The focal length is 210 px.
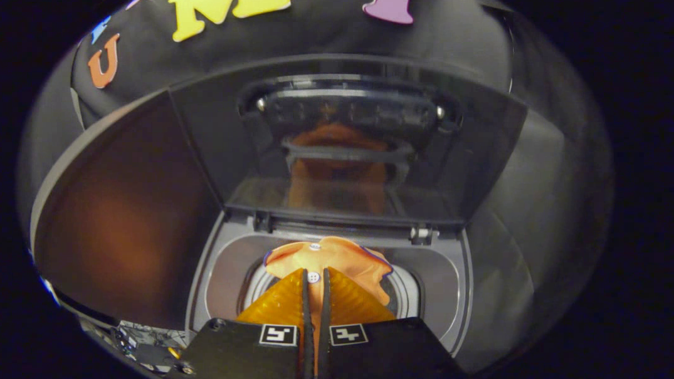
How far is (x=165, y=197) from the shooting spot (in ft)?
0.72

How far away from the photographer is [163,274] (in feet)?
0.65

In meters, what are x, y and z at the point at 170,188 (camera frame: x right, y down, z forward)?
(-0.243, -0.003, 0.229)

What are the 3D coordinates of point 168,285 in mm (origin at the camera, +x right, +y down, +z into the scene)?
(-258, 171, 203)

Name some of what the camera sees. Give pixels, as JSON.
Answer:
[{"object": "lid", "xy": [476, 150]}, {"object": "washing machine", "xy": [451, 312]}, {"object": "orange garment", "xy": [330, 258]}]

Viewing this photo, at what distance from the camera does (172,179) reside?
232mm

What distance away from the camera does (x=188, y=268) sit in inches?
10.24

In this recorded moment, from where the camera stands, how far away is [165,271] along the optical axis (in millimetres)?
204

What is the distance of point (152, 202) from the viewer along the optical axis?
193 mm

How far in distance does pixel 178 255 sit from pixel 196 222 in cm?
7.9

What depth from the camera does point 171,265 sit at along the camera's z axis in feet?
0.73

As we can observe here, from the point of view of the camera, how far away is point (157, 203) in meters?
0.20
